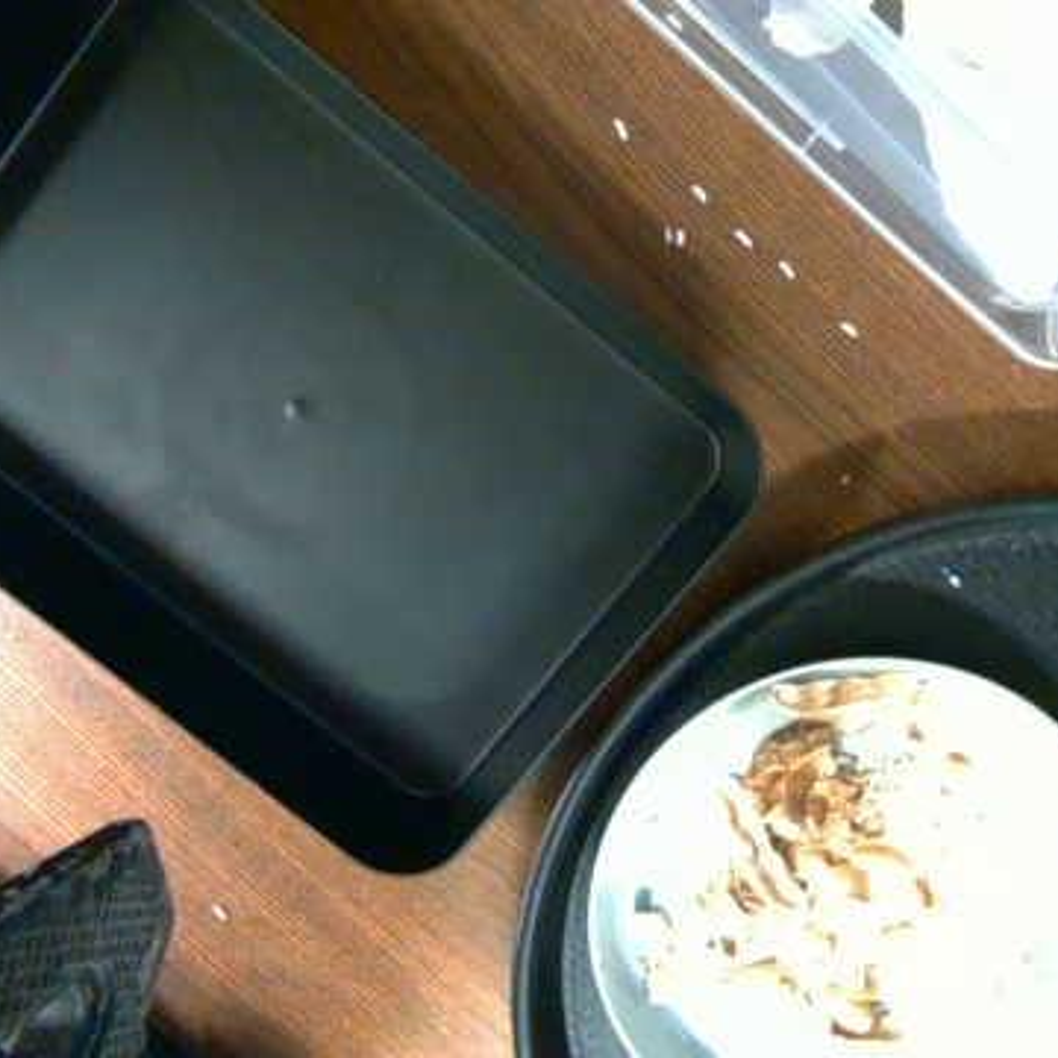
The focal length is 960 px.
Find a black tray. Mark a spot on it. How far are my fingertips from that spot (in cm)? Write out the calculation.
Where the fingertips would meet: pixel (626, 869), depth: about 9.5 cm
Black tray: pixel (160, 327), depth: about 32.3 cm
Forward = object depth - fingertip depth = 32.3 - 9.5 = 22.8 cm
Right of the fingertips: about -16.1 cm
Down from the fingertips: about -10.3 cm
Distance = sqrt(forward^2 + right^2 + down^2) = sqrt(22.8^2 + (-16.1)^2 + (-10.3)^2) = 29.8 cm
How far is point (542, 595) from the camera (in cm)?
33.4
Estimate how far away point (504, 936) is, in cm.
35.2
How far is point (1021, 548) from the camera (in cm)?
32.7
